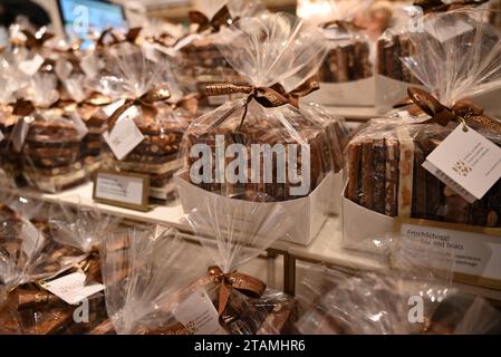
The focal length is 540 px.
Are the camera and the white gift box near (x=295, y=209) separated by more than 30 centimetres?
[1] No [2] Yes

2

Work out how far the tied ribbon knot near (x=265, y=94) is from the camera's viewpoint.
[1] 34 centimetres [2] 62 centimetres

2

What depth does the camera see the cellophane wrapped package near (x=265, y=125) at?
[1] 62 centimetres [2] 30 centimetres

1

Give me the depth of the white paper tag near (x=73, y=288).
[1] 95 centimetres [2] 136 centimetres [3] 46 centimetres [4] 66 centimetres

4

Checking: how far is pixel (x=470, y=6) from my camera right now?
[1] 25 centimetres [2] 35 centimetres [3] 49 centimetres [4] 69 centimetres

4

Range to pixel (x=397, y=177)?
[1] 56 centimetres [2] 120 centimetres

1

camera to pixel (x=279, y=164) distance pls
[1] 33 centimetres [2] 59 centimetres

2

